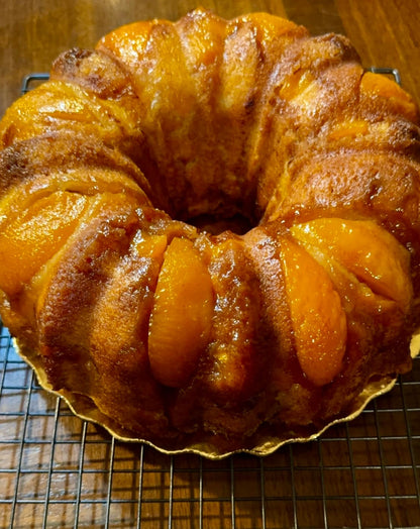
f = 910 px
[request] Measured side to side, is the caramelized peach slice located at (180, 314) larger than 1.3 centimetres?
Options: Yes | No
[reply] Yes
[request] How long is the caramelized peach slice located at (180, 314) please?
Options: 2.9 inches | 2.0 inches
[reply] 2.9 inches
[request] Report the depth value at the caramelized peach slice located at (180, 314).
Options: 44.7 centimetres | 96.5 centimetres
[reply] 44.7 centimetres
